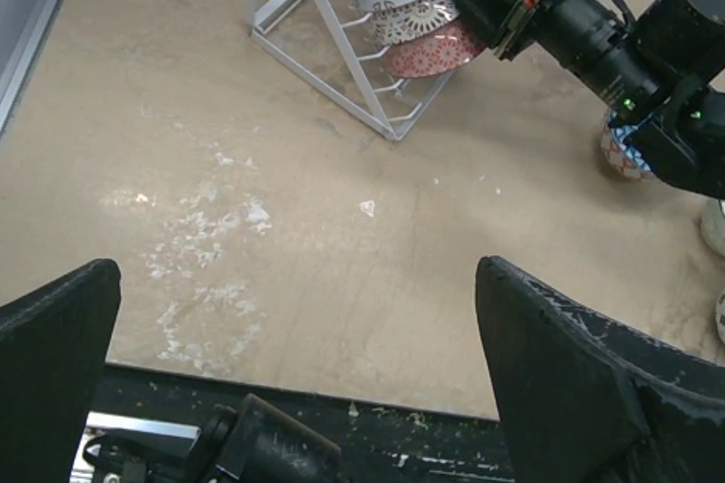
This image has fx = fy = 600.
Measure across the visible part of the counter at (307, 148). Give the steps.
Actual size ≈ 74.2 cm
Endpoints: (21, 100), (696, 215)
Size in the image = √((696 − 21)² + (215 − 100)²) = 685 px
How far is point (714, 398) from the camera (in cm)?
6.4
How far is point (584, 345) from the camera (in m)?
0.087
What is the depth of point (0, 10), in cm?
55.8
